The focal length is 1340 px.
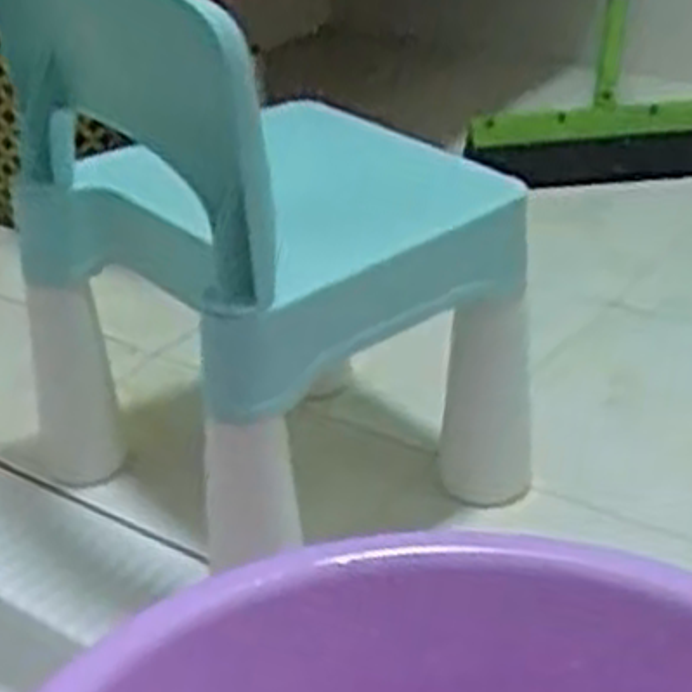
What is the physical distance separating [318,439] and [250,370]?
0.328 m

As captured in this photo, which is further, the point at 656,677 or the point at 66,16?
the point at 66,16

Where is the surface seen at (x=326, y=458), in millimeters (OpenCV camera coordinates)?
(-16, 94, 1123)

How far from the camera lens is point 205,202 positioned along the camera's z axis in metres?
0.754

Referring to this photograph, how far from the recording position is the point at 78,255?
918mm

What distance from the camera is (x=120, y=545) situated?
95.7 cm

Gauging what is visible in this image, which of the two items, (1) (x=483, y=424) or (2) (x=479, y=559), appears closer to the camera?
(2) (x=479, y=559)

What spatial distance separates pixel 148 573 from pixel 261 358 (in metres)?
0.220

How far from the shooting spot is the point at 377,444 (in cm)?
109.4

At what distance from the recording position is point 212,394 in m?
0.819

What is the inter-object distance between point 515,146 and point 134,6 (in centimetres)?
83.0

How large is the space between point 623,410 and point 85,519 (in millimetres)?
450

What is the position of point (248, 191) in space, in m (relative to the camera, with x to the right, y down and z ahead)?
(-0.052, -0.082, 0.722)

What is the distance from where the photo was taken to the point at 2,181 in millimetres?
1375

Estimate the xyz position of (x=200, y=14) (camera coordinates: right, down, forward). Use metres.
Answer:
(-0.072, -0.160, 0.667)

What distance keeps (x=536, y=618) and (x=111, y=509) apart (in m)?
0.407

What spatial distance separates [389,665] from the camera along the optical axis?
2.386 feet

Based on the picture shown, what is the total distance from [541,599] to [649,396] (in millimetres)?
460

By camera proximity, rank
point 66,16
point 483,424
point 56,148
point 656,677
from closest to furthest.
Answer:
point 656,677 → point 66,16 → point 56,148 → point 483,424

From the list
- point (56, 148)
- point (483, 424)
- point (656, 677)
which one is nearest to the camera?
point (656, 677)

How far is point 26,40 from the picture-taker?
84.1 cm

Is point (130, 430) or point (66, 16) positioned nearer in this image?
point (66, 16)

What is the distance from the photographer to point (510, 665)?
2.316ft
